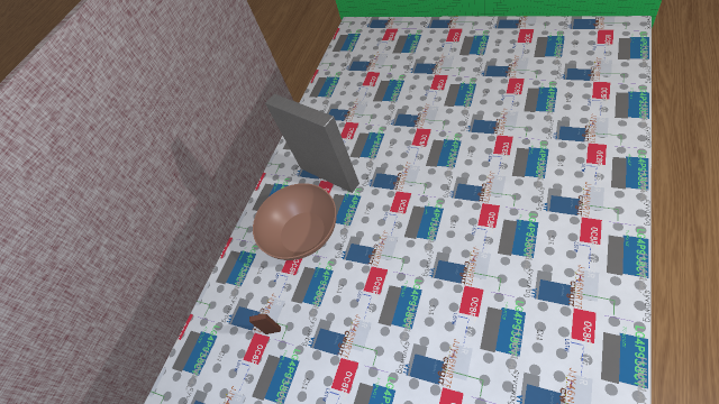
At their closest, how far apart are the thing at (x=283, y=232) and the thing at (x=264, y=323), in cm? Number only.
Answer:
12
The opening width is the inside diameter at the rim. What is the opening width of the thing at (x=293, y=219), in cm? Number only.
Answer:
17
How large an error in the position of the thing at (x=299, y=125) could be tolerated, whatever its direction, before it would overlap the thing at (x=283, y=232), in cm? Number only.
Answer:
4
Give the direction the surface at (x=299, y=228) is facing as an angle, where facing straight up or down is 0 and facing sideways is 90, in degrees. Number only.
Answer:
0
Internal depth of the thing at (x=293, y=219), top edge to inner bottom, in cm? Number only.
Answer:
5
